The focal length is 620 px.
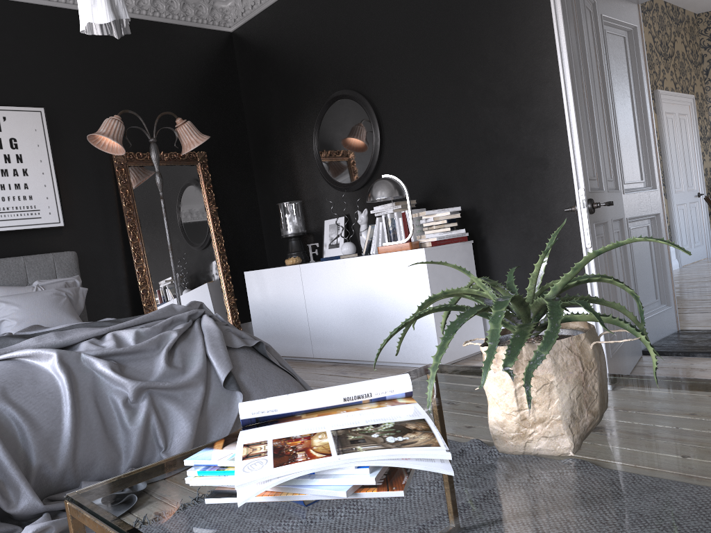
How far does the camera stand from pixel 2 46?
5.28 m

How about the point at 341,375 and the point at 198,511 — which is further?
the point at 341,375

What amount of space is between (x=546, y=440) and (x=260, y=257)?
19.9 ft

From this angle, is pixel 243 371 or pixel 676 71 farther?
pixel 676 71

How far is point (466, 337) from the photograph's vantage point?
459 cm

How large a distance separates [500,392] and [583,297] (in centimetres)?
25

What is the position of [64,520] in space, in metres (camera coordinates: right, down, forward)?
(-1.11, 0.92, 2.35)

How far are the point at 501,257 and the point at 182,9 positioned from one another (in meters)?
4.29

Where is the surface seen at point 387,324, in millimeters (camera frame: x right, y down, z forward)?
(242, 350, 4723)

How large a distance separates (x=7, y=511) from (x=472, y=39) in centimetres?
410

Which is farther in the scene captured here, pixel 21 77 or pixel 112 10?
pixel 21 77

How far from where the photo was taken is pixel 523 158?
4400 mm

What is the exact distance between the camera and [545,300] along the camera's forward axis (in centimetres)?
99

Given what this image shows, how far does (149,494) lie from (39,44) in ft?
18.3

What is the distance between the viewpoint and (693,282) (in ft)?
23.0

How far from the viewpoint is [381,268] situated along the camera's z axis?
4683 millimetres

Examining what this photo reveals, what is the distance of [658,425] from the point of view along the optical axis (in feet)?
3.57

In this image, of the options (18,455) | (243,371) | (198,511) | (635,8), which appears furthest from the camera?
(635,8)

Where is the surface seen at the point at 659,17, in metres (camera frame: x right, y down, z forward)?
(4.41, -3.80, 8.94)

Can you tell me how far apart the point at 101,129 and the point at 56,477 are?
329cm

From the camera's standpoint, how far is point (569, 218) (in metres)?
4.21

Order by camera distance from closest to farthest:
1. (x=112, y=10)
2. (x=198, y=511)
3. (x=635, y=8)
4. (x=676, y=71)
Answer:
(x=198, y=511) → (x=112, y=10) → (x=635, y=8) → (x=676, y=71)

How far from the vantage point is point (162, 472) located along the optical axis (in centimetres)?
124
